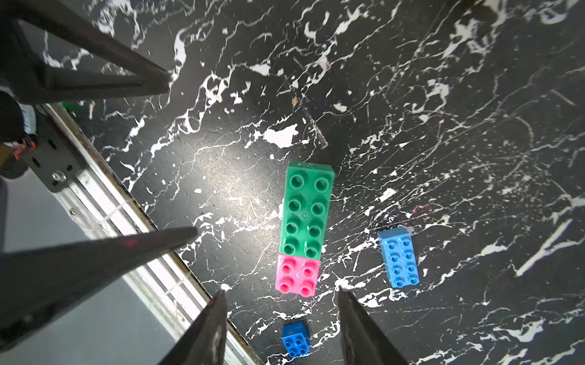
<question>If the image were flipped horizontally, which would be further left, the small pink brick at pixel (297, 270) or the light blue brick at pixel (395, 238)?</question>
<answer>the light blue brick</answer>
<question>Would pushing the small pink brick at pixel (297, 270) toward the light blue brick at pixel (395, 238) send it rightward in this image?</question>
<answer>yes</answer>
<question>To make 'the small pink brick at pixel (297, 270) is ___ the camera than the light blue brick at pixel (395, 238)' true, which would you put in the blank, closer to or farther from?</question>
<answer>closer to</answer>
